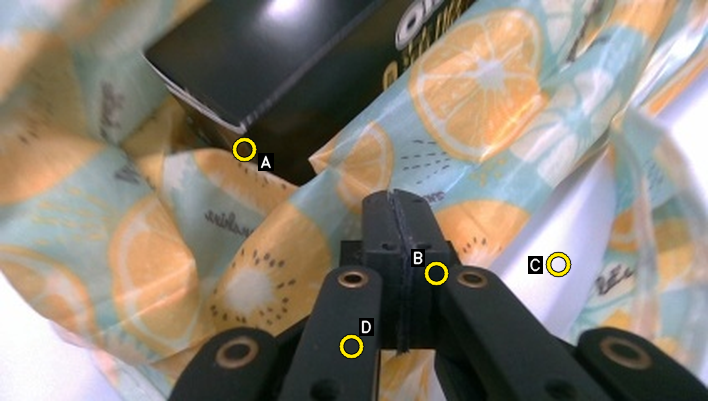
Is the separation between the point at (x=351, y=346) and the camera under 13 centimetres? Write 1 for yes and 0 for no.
1

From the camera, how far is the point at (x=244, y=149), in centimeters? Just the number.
10.3

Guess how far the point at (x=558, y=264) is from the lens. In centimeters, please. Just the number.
11.8

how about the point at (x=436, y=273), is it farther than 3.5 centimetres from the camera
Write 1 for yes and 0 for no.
1

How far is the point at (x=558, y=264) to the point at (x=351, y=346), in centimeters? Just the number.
9.2

